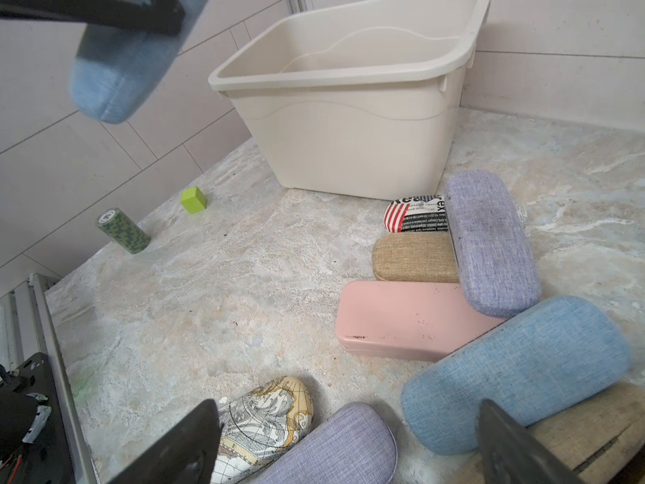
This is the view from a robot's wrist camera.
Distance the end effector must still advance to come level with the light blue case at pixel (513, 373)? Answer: Around 8 cm.
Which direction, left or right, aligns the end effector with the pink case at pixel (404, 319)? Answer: Right.
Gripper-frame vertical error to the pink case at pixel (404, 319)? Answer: 8 cm down.
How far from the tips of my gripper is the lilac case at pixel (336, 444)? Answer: Around 15 cm.
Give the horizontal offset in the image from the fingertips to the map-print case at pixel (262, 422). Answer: 7 cm left.
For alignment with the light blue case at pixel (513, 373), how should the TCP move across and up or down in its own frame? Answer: 12 cm right; 7 cm down.
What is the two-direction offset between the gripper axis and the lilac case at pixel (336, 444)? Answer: 1 cm left; 14 cm down.
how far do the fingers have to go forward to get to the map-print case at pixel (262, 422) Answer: Around 9 cm.
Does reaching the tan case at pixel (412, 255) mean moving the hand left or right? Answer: Right.
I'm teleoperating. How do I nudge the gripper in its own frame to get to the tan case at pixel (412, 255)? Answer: 7 cm right; 4 cm down; 20 cm forward.
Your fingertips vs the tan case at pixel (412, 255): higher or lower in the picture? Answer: Lower.
